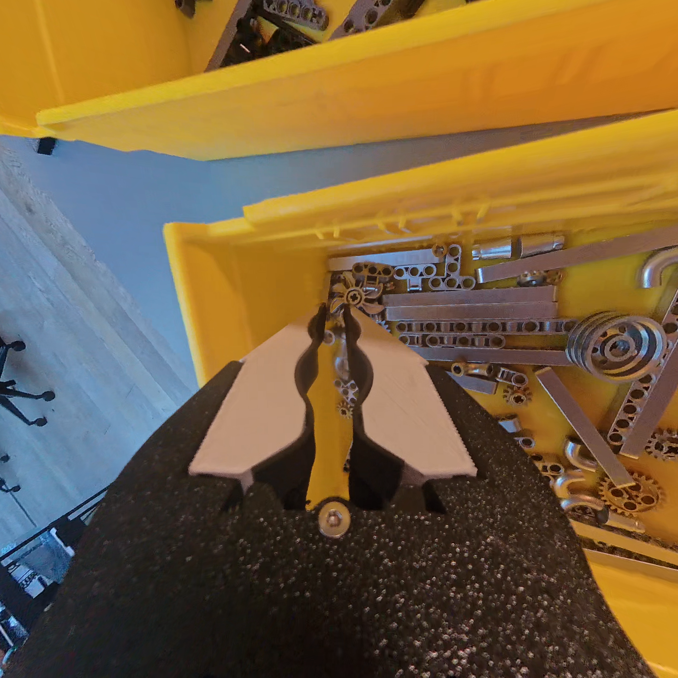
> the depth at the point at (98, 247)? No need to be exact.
11 inches
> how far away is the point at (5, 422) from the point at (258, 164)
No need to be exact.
152 inches
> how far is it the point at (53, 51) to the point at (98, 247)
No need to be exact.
7 inches
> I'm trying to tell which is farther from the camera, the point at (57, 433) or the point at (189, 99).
The point at (57, 433)
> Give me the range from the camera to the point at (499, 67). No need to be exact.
3 inches
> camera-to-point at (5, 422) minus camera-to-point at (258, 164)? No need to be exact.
93 inches
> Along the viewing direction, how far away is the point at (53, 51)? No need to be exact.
5 inches
